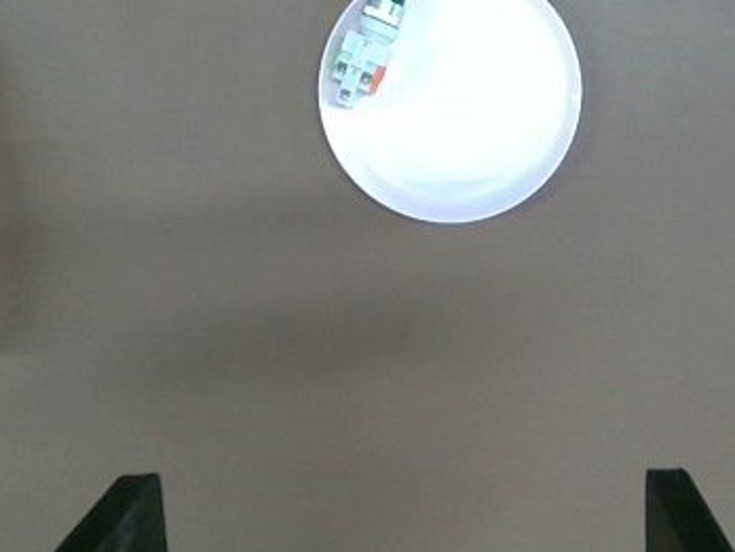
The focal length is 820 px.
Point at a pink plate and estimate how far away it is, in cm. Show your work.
Position in the image: (499, 132)
Endpoints: (317, 90), (581, 90)
Span in pixels = 581 − 317 = 264 px
True span ≈ 18.5 cm
Distance from the camera = focal length × true span / span in pixels = 820 × 18.5 / 264 = 57.5 cm
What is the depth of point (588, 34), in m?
0.58
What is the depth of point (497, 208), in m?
0.58
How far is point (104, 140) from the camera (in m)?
0.60
